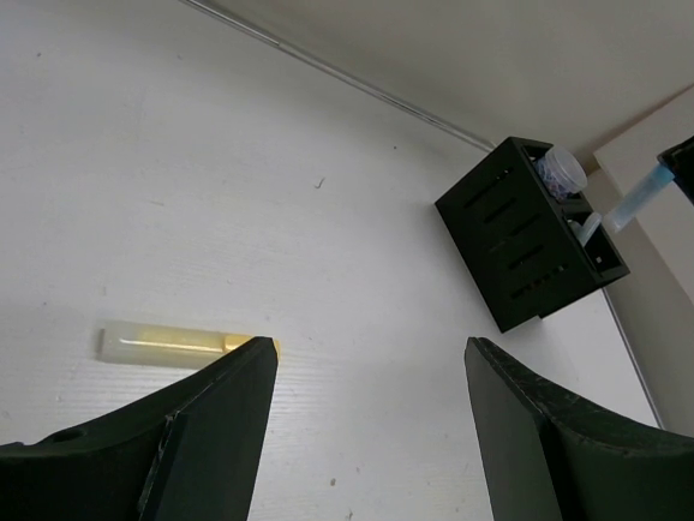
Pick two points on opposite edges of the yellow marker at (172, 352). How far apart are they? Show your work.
True span ≈ 2.8 cm
Edges: (171, 368), (176, 327)
Span in the image = √((176 − 171)² + (368 − 327)²) = 41 px
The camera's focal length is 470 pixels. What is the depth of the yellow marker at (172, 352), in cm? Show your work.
Depth = focal length × true span ÷ span in the image = 470 × 2.8 ÷ 41 = 32.1 cm
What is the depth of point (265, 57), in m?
0.531
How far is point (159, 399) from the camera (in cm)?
9.5
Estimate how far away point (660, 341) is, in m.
0.760
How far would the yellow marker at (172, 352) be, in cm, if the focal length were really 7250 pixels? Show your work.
Depth = focal length × true span ÷ span in the image = 7250 × 2.8 ÷ 41 = 495.1 cm
